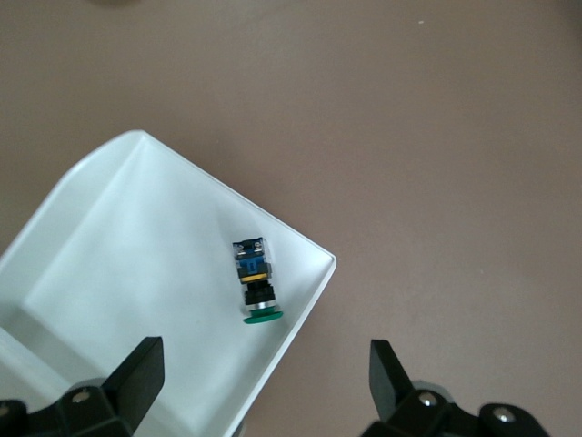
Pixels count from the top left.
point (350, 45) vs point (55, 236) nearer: point (55, 236)
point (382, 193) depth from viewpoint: 431 mm
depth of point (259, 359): 344 mm
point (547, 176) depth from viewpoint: 415 mm
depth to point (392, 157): 435 mm
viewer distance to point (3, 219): 474 mm
